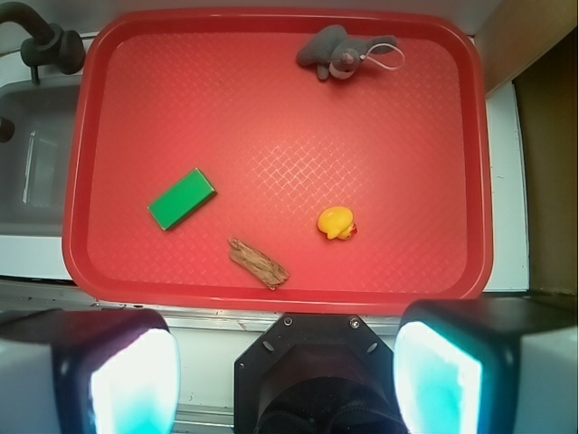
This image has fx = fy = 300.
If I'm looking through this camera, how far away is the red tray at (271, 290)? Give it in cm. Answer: 30.5 centimetres, roughly.
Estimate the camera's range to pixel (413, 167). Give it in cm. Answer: Around 31.9 centimetres.
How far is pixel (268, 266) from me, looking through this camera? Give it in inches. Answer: It's 11.8 inches away.
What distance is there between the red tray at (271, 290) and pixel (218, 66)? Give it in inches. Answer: Best guess: 10.1 inches.
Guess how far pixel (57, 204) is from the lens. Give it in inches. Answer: That's 13.3 inches.
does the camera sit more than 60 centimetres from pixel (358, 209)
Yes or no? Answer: No.
